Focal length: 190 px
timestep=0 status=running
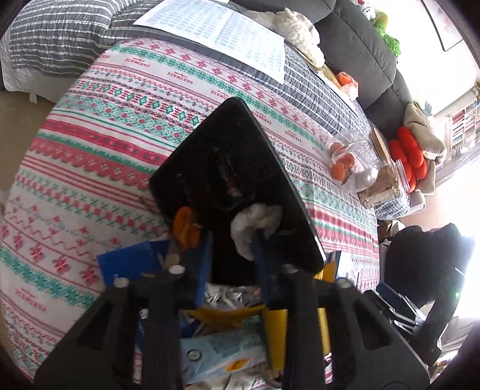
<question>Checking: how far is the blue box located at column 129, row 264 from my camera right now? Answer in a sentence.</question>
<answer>Seen from the camera, the blue box located at column 129, row 264 lies at a depth of 11.2 centimeters.</answer>
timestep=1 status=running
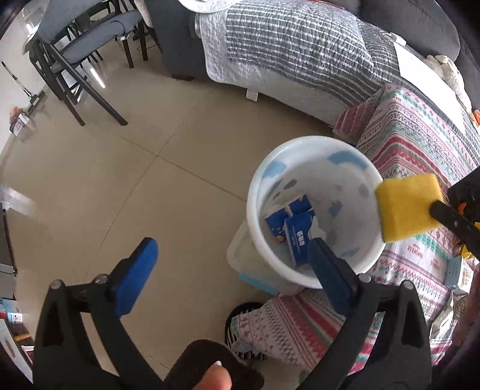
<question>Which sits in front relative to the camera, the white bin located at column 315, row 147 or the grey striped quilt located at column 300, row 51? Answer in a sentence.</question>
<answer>Looking at the white bin located at column 315, row 147 and the grey striped quilt located at column 300, row 51, what sits nearer the lens is the white bin.</answer>
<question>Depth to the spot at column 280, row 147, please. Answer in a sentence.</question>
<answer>The distance from the camera to the spot at column 280, row 147 is 21.8 centimeters.</answer>
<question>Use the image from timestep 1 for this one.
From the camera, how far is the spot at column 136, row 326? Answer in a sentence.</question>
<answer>The camera sees the spot at column 136, row 326 at a depth of 38.6 centimeters.</answer>
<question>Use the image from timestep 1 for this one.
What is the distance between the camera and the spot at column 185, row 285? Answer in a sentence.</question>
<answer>The image puts the spot at column 185, row 285 at a depth of 43.8 centimeters.</answer>
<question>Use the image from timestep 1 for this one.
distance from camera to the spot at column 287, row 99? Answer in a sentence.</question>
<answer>The range from the camera to the spot at column 287, row 99 is 53.2 centimeters.</answer>
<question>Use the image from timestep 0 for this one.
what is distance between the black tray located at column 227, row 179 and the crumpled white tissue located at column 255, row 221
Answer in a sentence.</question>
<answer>The Euclidean distance from the black tray located at column 227, row 179 to the crumpled white tissue located at column 255, row 221 measures 3.0 centimeters.</answer>
